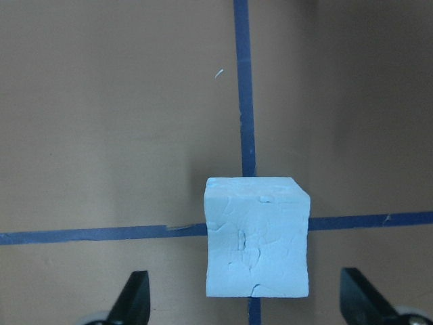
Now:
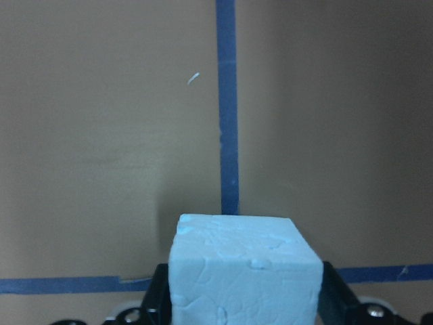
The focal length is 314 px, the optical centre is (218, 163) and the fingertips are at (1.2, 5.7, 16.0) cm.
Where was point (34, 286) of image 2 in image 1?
[102, 234]
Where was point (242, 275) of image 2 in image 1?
[254, 207]
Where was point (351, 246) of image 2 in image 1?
[344, 199]
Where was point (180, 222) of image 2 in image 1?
[208, 181]
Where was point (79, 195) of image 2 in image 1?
[135, 163]
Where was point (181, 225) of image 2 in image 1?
[209, 183]
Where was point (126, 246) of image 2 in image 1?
[170, 202]
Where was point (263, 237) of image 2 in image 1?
[269, 187]
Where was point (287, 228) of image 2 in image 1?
[287, 182]
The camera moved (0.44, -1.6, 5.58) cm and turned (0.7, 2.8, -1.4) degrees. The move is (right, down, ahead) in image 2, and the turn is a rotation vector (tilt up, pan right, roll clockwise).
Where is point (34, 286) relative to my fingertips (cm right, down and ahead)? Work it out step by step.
Same point in image 1: (102, 234)
Lens distortion: small
Corrected for the turn = (102, 234) rotated by (-0.7, -2.8, 1.4) degrees = (82, 236)
Disparity in y = 236 - 286 = -50 px
Pixels from centre = 236 - 163 = 73 px
Depth = (focal length × move down - pixels from centre × move ahead) / disparity = (314 × (-1.6) - 73 × 5.58) / (-50) = (-502.4 - 407.34) / (-50) = -909.74 / (-50) = 18.2 cm
Right of the camera = (x - centre x) × depth / focal length = (34 - 218) × 18.2 / 314 = -10.7 cm
Down from the camera = (y - centre y) × depth / focal length = (286 - 163) × 18.2 / 314 = 7.1 cm
Offset = (right, down, depth) - fingertips = (-10.7, 7.1, 18.2) - (1.2, 5.7, 16.0) = (-11.9, 1.4, 2.2) cm
Would the fingertips close on that exact spot? no
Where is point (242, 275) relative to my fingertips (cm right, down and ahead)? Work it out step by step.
Same point in image 1: (254, 207)
Lens distortion: small
Corrected for the turn = (254, 207) rotated by (-0.7, -2.8, 1.4) degrees = (237, 211)
Disparity in y = 211 - 275 = -64 px
Pixels from centre = 211 - 163 = 48 px
Depth = (focal length × move down - pixels from centre × move ahead) / disparity = (314 × (-1.6) - 48 × 5.58) / (-64) = (-502.4 - 267.84) / (-64) = -770.24 / (-64) = 12.0 cm
Right of the camera = (x - centre x) × depth / focal length = (242 - 218) × 12.0 / 314 = 0.9 cm
Down from the camera = (y - centre y) × depth / focal length = (275 - 163) × 12.0 / 314 = 4.3 cm
Offset = (right, down, depth) - fingertips = (0.9, 4.3, 12.0) - (1.2, 5.7, 16.0) = (-0.3, -1.4, -4.0) cm
Would the fingertips close on that exact spot? no
